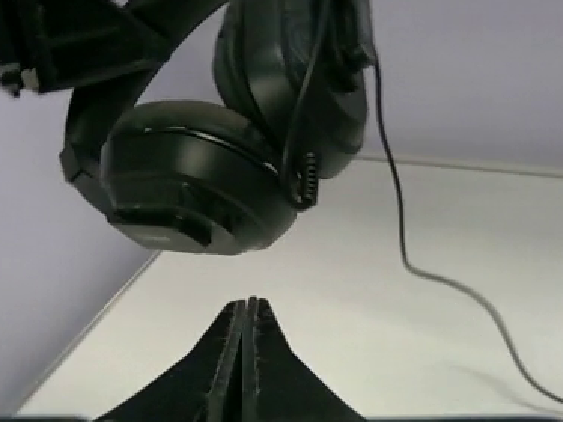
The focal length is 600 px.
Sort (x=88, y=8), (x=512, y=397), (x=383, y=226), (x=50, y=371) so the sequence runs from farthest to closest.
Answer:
(x=50, y=371), (x=383, y=226), (x=512, y=397), (x=88, y=8)

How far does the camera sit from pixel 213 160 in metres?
0.208

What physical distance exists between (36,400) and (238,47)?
0.702 meters

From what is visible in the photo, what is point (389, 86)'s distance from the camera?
2.623 ft

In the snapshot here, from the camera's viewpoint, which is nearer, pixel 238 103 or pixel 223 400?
pixel 223 400

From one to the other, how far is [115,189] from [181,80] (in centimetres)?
76.3

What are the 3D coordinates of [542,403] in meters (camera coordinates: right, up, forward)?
(0.219, -0.161, 0.495)

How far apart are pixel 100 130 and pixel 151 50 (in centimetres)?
5.4

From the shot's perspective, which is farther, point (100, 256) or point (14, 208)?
point (100, 256)

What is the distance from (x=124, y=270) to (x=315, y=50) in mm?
795

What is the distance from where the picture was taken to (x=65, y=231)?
864mm

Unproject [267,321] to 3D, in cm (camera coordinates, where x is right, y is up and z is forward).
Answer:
(-0.3, -2.4, 12.6)

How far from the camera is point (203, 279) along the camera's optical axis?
807 millimetres

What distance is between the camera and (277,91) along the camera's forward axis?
208 mm

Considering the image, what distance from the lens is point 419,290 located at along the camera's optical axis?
0.640 metres

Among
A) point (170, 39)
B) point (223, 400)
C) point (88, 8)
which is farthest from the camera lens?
point (170, 39)

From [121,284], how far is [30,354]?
0.170 metres

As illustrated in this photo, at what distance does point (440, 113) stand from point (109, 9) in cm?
55.0

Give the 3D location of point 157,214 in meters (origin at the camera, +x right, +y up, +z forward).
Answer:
(-0.048, -0.002, 0.229)

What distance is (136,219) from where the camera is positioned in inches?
9.36

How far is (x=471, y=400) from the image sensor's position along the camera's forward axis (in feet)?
1.715

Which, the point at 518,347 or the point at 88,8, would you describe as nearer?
the point at 88,8

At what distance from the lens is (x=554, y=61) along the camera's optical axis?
623mm
